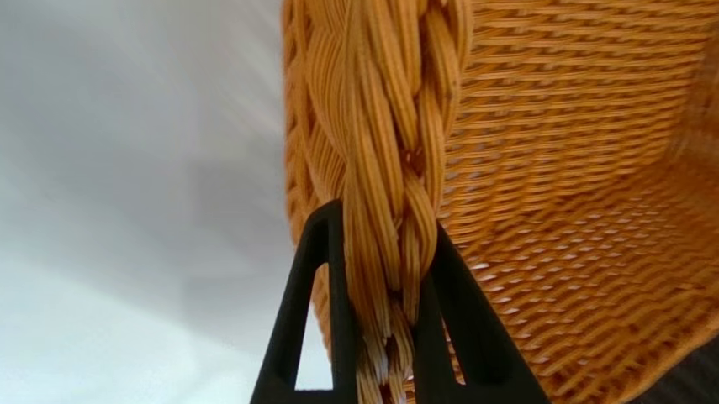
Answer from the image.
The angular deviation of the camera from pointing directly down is 44 degrees.
